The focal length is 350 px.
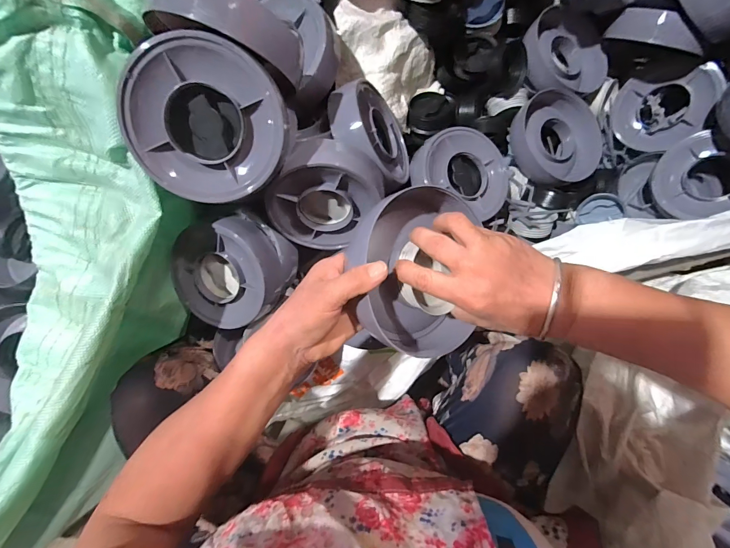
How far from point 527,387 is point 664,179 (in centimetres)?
47.6

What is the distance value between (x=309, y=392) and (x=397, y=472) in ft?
1.049

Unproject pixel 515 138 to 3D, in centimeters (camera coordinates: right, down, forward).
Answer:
(25.0, -22.5, 57.7)

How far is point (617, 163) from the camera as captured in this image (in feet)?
2.156

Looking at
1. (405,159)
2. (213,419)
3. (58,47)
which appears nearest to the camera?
(213,419)

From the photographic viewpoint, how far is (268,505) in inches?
11.10

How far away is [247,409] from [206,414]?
3.4cm

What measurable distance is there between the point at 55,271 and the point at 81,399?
0.528 ft

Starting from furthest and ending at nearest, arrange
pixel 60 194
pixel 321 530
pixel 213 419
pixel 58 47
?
pixel 60 194
pixel 58 47
pixel 213 419
pixel 321 530

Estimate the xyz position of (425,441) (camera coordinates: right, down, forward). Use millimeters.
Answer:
(75, 206, 427)

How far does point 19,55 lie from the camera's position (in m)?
0.320

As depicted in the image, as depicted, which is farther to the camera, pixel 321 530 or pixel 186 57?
pixel 186 57

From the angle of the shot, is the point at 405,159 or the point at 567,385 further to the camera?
the point at 405,159

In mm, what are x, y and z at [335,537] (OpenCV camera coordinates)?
(-20, 180, 237)

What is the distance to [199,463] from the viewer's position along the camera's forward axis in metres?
0.283

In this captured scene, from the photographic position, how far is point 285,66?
37.0 cm

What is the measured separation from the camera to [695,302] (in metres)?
0.224

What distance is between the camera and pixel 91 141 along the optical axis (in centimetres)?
37.6

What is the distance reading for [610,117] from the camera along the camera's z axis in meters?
0.641

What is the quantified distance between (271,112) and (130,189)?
19.3 centimetres

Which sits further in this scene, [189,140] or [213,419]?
[189,140]

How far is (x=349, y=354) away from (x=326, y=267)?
0.952ft

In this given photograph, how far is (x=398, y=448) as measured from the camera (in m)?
0.427
